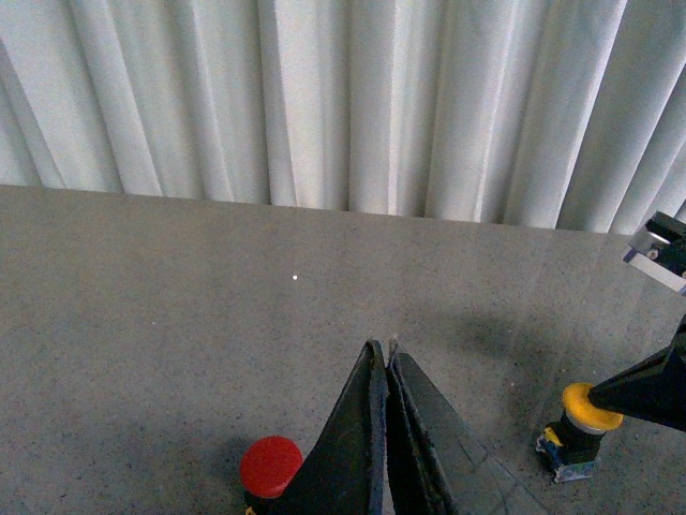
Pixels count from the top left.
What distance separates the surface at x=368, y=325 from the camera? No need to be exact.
around 48 cm
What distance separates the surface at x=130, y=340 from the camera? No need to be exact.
around 45 cm
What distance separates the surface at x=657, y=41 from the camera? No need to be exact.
around 53 cm
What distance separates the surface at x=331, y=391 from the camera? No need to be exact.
around 40 cm
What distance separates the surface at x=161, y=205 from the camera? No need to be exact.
around 76 cm
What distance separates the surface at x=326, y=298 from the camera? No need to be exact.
around 52 cm
